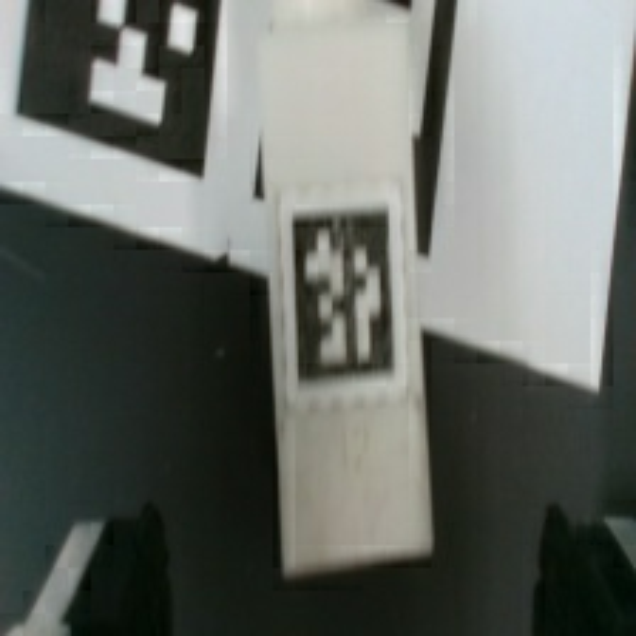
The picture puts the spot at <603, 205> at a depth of 5 inches.
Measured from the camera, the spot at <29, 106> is 4 inches away.
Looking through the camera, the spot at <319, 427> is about 3 inches away.
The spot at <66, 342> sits 5 inches from the camera.
